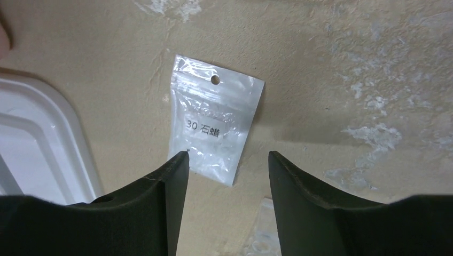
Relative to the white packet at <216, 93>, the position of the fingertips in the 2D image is lower.
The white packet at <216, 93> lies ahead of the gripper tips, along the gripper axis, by 1.3 in.
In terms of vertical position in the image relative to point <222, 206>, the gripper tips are further up.
